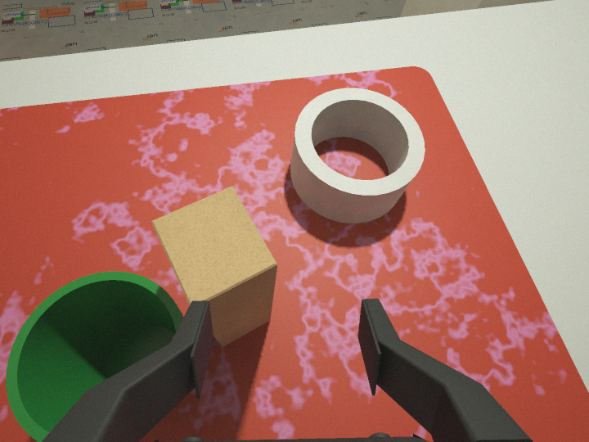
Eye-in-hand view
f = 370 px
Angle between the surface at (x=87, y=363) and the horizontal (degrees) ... 81 deg
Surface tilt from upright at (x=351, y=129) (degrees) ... 0 deg
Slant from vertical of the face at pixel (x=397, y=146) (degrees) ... 0 deg
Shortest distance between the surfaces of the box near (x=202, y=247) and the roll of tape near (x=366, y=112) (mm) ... 76 mm
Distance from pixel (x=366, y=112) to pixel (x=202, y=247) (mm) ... 214 mm
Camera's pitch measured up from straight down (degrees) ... 25 deg
